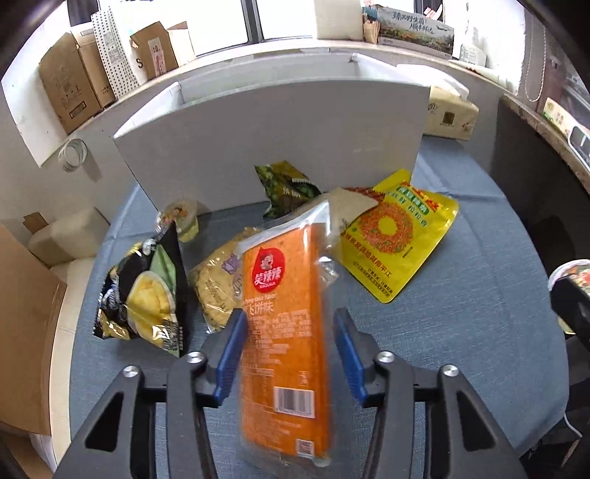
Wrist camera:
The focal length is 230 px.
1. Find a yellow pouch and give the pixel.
x=395, y=240
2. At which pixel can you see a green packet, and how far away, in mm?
x=288, y=188, 177 millimetres
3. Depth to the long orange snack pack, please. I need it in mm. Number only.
108
